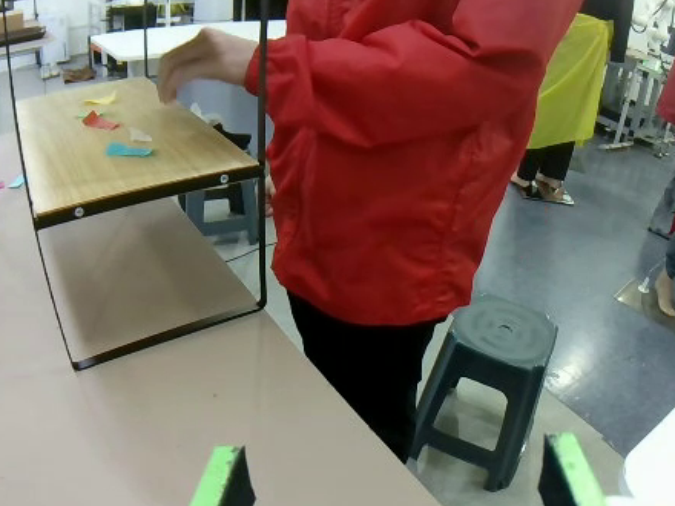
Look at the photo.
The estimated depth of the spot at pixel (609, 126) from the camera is 167.0in.
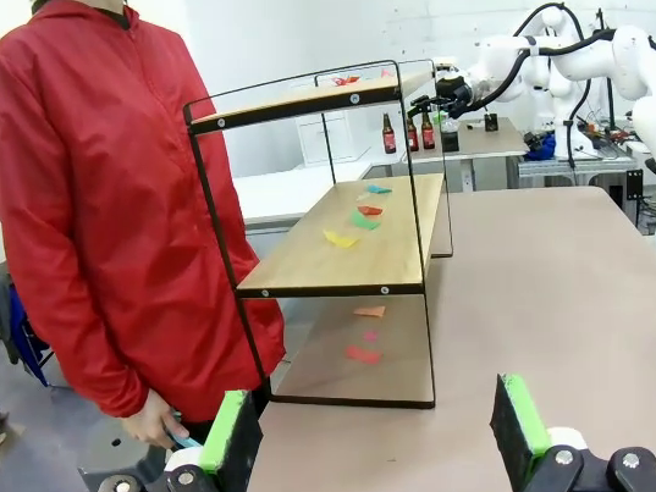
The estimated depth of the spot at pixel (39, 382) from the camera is 84.5in.
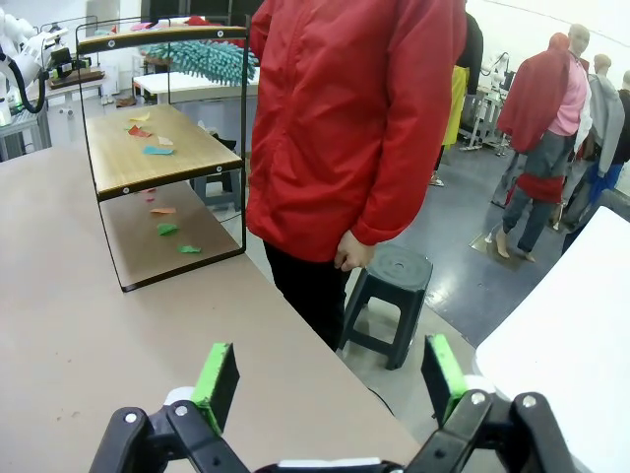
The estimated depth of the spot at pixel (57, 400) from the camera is 12.0in.
